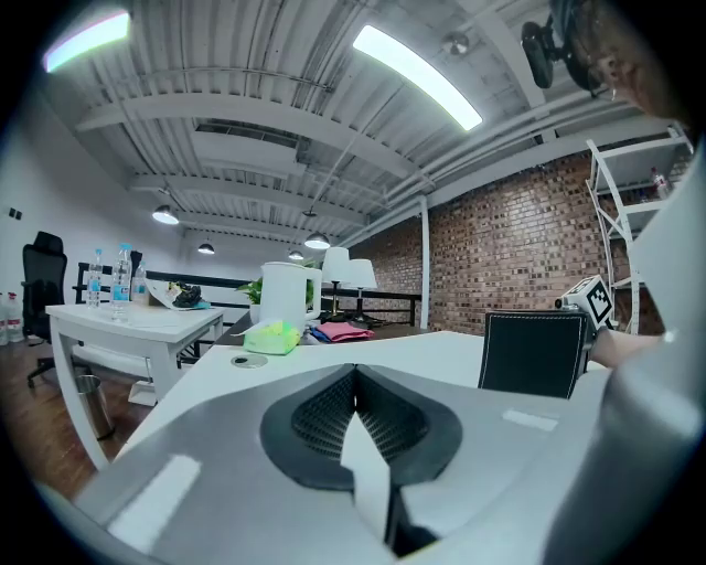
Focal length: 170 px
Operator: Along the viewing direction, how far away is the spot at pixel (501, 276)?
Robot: 55.1 in
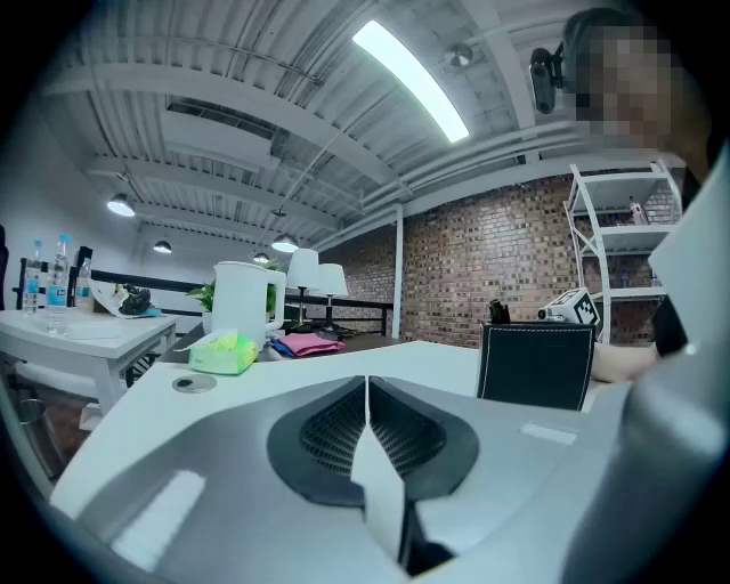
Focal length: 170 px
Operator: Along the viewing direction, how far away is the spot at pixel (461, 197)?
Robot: 71.7 in
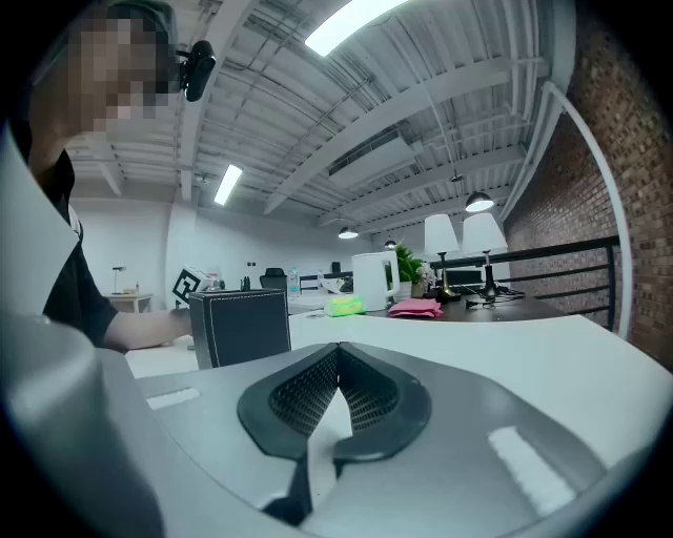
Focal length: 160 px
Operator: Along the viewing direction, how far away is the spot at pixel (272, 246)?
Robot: 153.5 in
